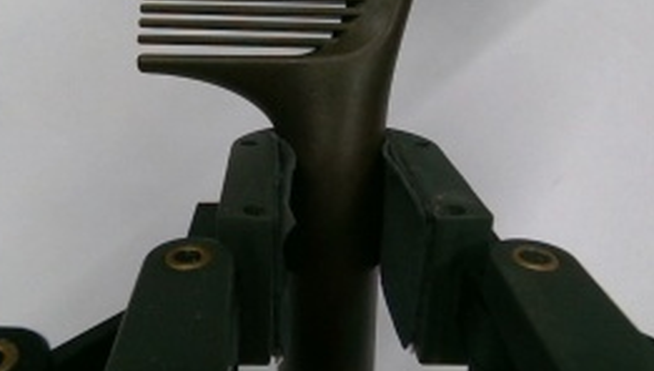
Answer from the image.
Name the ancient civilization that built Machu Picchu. The Inca
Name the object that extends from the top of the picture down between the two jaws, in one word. Comb
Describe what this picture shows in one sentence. Two dark gripper fingers with brass-coloured joints are positioned on either side of a dark comb's handle, with its teeth pointing left, in front of a plain light grey surface.
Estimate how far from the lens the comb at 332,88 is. Approximately 9.2 cm
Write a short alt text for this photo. A dark brown comb held upright between the jaws of a black gripper against a pale background.
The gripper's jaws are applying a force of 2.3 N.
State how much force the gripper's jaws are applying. The gripper's jaws are applying a force of 2.3 N.
